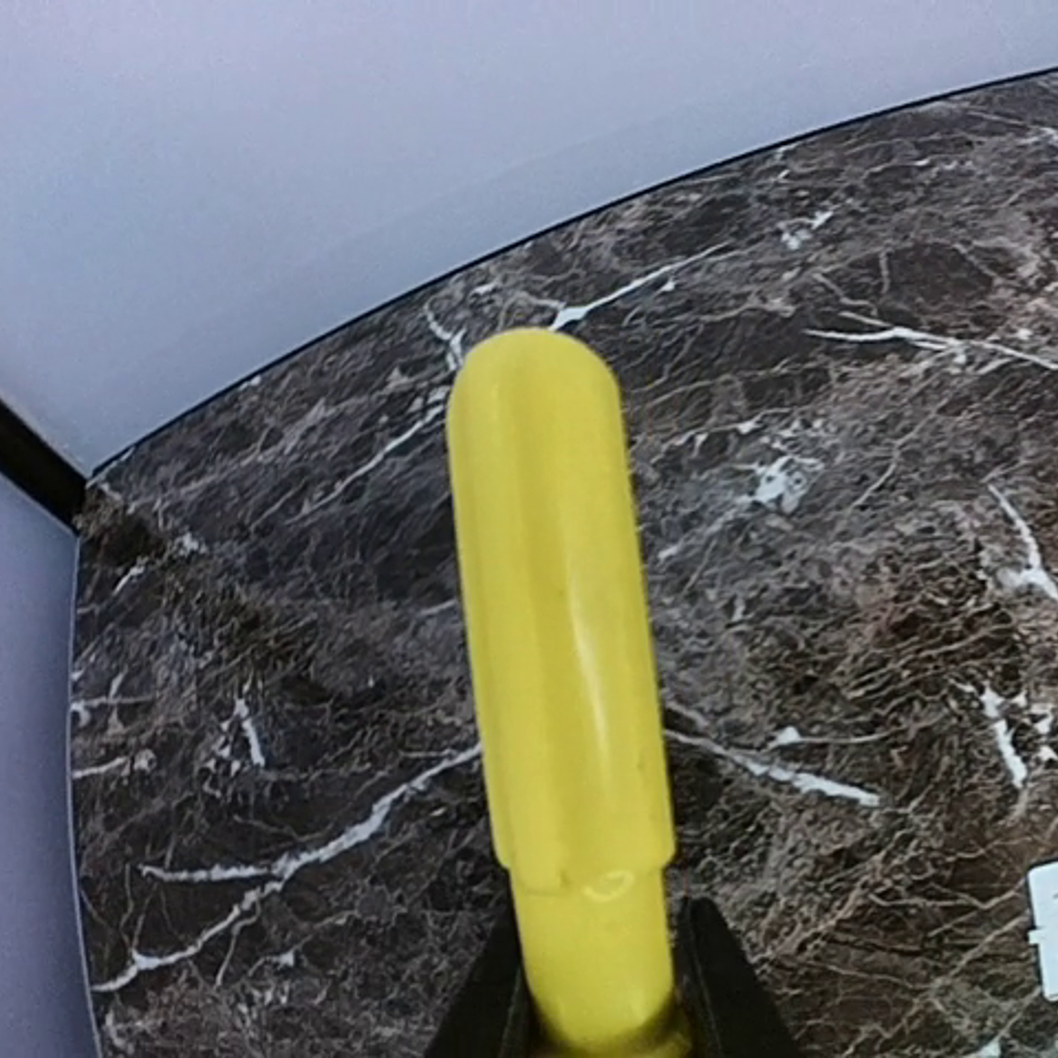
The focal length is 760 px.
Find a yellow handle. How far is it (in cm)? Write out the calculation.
Location: (541, 483)
Opposite edges: (478, 707), (655, 685)
Size in the image = √((655 - 478)² + (707 - 685)²) = 178 px
Actual size ≈ 1.7 cm
Distance = focal length × actual size / size in the image = 760 × 1.7 / 178 = 7.3 cm
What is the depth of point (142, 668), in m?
0.358
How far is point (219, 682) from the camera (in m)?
0.341
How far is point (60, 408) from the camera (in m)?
0.448
